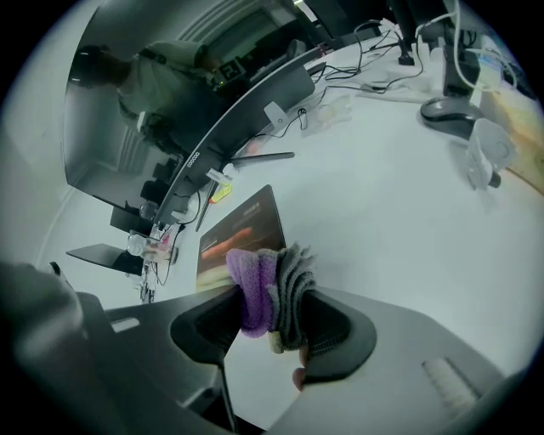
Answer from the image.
Q1. Answer this for the image: the cloth at <264, 288> closer to the camera than the point at <326, 155>?
A1. yes

Q2. From where this photo was taken, how far away is the point at <298, 211>? Tell me briefly.
A2. The point at <298, 211> appears at a camera distance of 16.0 cm.

Q3. Okay, how far behind the point at <265, 235> does the point at <192, 232> sit? Tell me briefly.
A3. The point at <192, 232> sits deeper in the scene than the point at <265, 235>, by 19.7 cm.

Q4. please estimate depth for the point at <277, 198>
Tell me briefly.
A4. The distance between the lens and the point at <277, 198> is 19.1 cm.

Q5. Measure the straight-line distance from the point at <277, 198> to the cloth at <264, 288>. Tell me briefly.
A5. The distance of the point at <277, 198> from the cloth at <264, 288> is about 13.1 cm.

